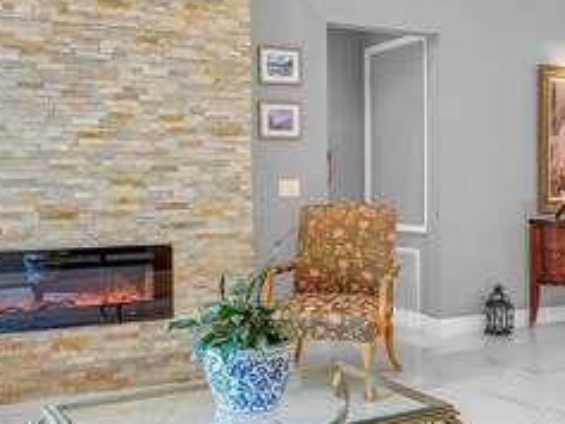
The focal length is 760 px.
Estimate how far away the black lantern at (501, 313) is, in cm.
560.9
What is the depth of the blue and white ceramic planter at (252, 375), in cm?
237.1
